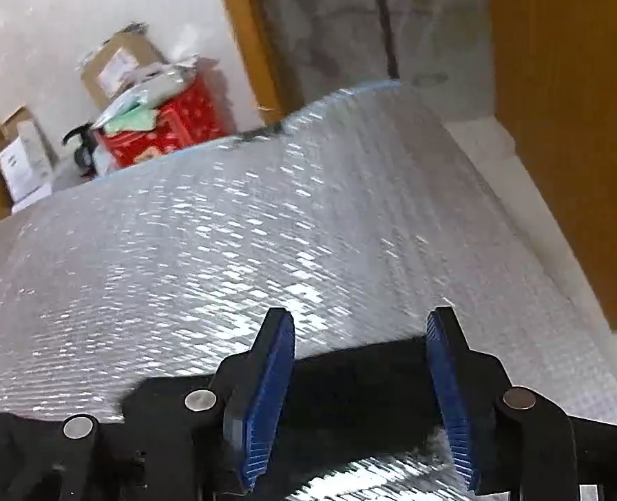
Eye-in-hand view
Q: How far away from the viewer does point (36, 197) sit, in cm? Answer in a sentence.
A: In this image, the depth of point (36, 197) is roughly 120.3 centimetres.
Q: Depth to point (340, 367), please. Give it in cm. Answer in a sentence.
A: From the lens, point (340, 367) is about 21.9 centimetres away.
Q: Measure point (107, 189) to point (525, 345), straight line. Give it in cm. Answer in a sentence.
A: The real-world distance between point (107, 189) and point (525, 345) is approximately 42.9 centimetres.
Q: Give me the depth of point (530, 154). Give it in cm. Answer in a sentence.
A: In camera coordinates, point (530, 154) has a depth of 123.2 centimetres.
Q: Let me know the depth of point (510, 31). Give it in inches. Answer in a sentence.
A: The distance from the camera to point (510, 31) is 43.9 inches.
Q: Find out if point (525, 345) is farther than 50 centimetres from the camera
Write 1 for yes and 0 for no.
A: 0
